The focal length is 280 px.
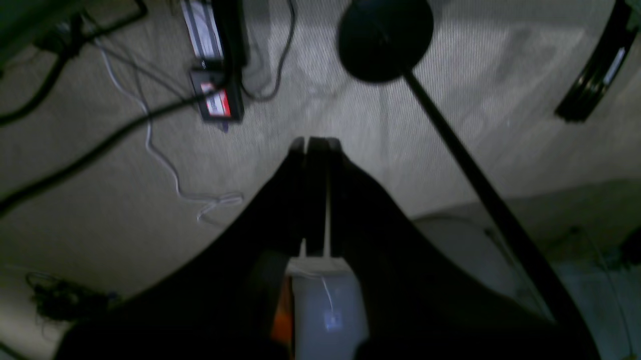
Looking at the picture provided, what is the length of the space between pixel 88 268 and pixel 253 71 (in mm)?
1373

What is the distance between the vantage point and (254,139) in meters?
0.828

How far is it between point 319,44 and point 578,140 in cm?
101.1

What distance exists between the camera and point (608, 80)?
796 mm

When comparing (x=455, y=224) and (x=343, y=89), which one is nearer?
(x=343, y=89)

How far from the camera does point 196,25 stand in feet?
1.723

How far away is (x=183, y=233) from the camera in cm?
116.9

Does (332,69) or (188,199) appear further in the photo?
(188,199)

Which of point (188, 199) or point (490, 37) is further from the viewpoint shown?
point (188, 199)

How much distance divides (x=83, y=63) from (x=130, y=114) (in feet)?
0.479

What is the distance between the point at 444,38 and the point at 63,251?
168.4cm

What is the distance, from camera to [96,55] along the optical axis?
61.6 centimetres

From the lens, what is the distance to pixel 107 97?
0.693m

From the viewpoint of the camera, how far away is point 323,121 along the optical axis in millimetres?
802

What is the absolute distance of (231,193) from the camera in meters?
1.004

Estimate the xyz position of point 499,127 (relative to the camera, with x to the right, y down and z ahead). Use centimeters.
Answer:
(58.4, -17.3, 89.6)

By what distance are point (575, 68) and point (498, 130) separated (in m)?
0.244

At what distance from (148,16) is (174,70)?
0.119 metres

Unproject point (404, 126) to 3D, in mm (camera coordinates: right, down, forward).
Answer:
(255, -167, 845)

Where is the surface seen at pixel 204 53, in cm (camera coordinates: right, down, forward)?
(-24.0, -26.1, 56.3)

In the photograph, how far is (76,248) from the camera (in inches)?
47.33
